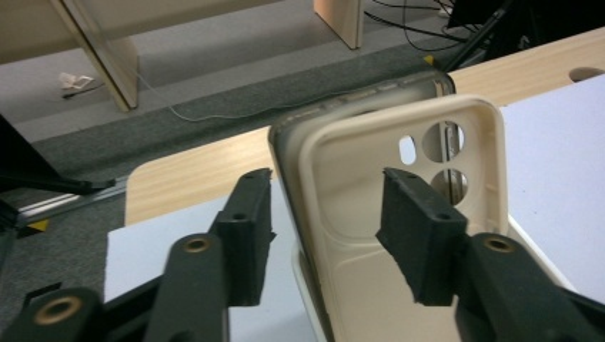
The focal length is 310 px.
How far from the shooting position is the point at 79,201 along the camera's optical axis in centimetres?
118.4

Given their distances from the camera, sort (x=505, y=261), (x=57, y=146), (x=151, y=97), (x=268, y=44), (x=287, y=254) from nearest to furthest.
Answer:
1. (x=505, y=261)
2. (x=287, y=254)
3. (x=57, y=146)
4. (x=151, y=97)
5. (x=268, y=44)

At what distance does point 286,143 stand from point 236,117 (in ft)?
4.45

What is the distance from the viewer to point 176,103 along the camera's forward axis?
1523 millimetres

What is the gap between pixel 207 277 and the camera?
0.196 feet

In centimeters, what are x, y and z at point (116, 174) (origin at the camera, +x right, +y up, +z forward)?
(-75.7, -1.3, 125.4)

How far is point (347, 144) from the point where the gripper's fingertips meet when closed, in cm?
2.0

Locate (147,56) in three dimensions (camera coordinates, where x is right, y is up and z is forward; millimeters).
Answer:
(-933, 696, 1859)

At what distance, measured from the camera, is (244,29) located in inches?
77.51

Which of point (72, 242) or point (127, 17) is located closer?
point (72, 242)

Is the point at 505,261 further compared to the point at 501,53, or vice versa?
the point at 501,53

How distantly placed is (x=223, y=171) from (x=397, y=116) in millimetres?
241

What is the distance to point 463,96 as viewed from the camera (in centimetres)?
12.1

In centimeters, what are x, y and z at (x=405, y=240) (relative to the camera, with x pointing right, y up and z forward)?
(2.8, -1.9, 8.3)

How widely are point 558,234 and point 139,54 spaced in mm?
2178

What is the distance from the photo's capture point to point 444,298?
0.07m

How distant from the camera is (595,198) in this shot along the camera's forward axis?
0.799 feet

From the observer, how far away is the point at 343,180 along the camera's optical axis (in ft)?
0.41

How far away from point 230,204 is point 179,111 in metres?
1.53

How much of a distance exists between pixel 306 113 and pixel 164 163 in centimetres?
28.0

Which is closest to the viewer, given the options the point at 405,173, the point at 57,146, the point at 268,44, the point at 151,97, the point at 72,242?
the point at 405,173

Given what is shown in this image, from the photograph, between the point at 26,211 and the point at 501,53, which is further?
the point at 501,53

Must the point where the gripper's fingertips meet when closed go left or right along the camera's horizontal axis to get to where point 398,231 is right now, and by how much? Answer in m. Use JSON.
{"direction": "right", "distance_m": 0.018}

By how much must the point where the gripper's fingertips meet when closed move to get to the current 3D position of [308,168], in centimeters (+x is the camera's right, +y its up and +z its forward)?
(-0.7, 0.8, 0.2)

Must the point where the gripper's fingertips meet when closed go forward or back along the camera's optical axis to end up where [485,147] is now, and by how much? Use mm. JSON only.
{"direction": "forward", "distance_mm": 19}

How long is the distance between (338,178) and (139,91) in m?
1.78

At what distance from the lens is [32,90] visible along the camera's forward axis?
1.72 m
